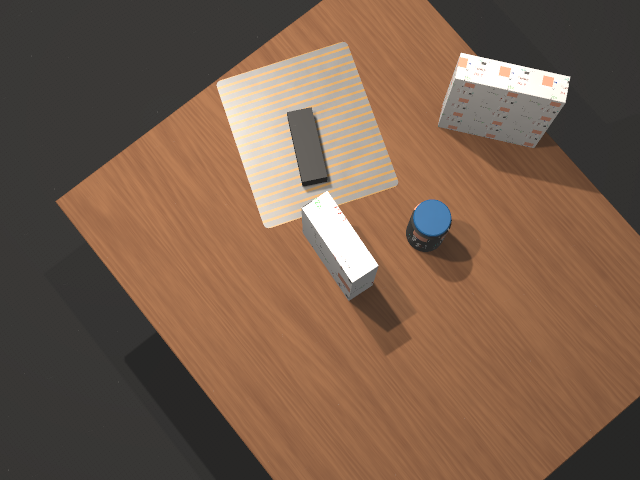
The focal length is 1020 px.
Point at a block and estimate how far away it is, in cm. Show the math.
Position in the image: (307, 146)
Opposite edges: (299, 110), (315, 183)
Apparent size = √((315 - 299)² + (183 - 110)²) = 75 px
Actual size ≈ 16.3 cm
Distance from the camera = focal length × actual size / apparent size = 1020 × 16.3 / 75 = 221.7 cm
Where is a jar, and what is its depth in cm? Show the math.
Position in the image: (428, 225)
Opposite edges: (411, 216), (446, 234)
Apparent size = √((446 - 411)² + (234 - 216)²) = 39 px
Actual size ≈ 7.6 cm
Distance from the camera = focal length × actual size / apparent size = 1020 × 7.6 / 39 = 198.8 cm
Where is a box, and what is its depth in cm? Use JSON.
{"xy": [338, 246], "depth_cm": 189.9}
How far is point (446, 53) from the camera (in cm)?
221.4
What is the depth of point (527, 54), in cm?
297.0
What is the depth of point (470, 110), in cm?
204.2
